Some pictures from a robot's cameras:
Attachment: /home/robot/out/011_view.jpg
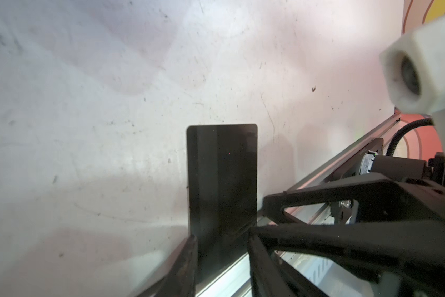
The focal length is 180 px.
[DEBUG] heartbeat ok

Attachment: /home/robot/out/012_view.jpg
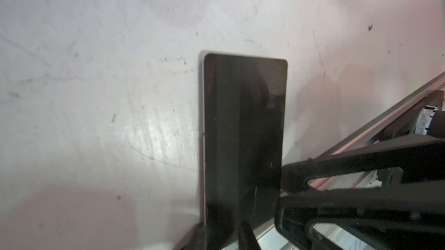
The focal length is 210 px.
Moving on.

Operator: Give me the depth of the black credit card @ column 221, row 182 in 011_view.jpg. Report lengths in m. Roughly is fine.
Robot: 0.11 m
